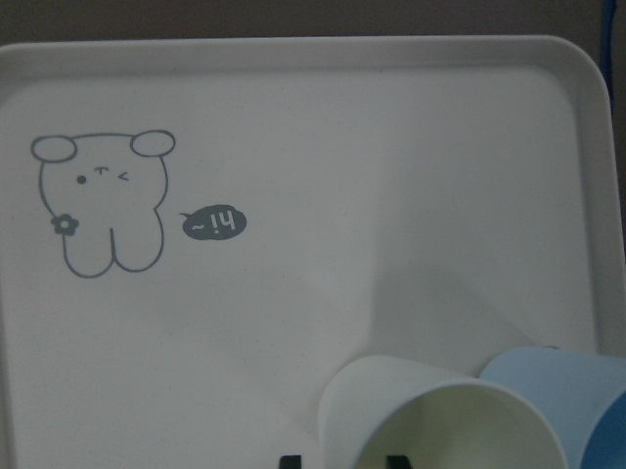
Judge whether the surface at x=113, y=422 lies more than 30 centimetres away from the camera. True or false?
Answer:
False
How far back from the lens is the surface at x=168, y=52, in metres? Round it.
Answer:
0.20 metres
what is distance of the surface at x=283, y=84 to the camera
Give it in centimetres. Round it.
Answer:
22 centimetres
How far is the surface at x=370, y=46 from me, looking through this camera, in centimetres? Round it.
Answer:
22 centimetres
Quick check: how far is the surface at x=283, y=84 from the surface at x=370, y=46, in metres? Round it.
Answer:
0.05 metres
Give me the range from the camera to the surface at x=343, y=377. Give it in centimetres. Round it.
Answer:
21 centimetres
